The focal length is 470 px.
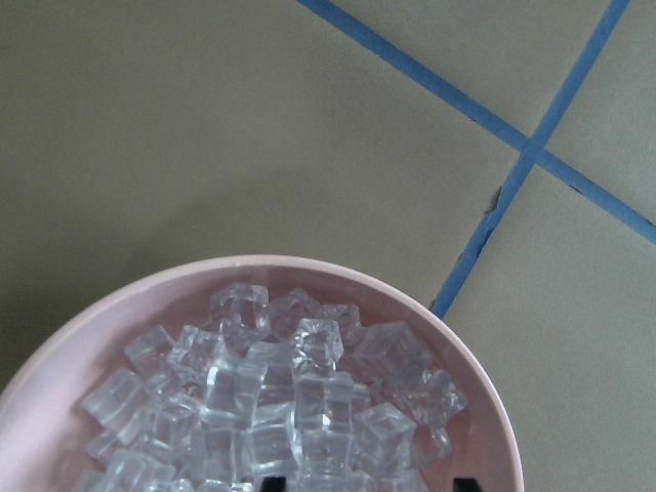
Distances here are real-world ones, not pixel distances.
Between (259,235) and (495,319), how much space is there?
15.0 centimetres

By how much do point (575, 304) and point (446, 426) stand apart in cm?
13.5

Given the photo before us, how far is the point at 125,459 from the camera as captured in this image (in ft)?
0.680

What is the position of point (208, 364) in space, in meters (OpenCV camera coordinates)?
(-0.051, 0.051, 0.200)

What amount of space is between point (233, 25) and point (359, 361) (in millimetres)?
190

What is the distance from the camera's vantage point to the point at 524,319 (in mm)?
289

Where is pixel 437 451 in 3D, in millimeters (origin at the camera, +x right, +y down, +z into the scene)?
(50, 97, 221)

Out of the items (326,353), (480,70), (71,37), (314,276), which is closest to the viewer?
(314,276)

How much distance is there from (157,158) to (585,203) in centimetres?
25.4

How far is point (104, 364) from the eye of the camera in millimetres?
213

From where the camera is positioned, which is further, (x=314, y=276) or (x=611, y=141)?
(x=611, y=141)

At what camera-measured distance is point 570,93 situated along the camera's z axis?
0.939ft

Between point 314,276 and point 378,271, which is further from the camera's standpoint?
point 378,271

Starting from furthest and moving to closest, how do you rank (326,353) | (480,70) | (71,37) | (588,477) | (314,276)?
(588,477) > (480,70) > (71,37) > (326,353) > (314,276)

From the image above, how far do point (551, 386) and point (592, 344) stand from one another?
0.037 m

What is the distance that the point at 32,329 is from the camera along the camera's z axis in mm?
250

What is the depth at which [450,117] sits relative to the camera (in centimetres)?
27.7

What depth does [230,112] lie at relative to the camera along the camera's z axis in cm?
26.0

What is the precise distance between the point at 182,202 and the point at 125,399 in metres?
0.104

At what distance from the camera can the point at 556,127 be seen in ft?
0.938

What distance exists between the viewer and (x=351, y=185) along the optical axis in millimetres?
271

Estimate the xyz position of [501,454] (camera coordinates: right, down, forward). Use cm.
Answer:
(6.8, 8.3, 18.7)

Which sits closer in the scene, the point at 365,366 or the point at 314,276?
the point at 314,276
